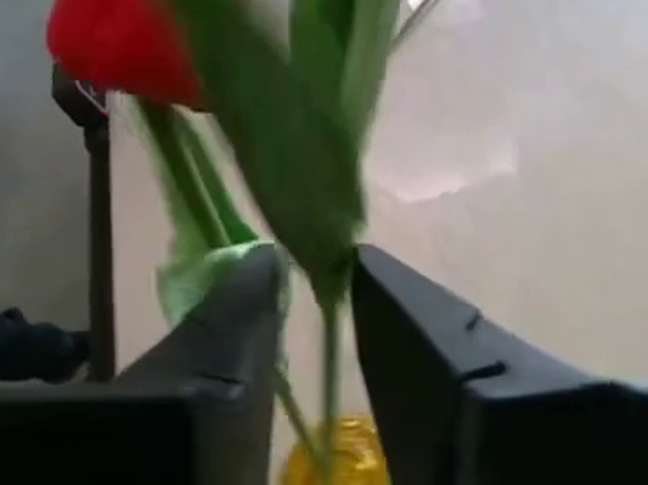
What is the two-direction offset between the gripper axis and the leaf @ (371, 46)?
0.3 inches to the right and 1.6 inches up.
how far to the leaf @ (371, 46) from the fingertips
1.7 inches.
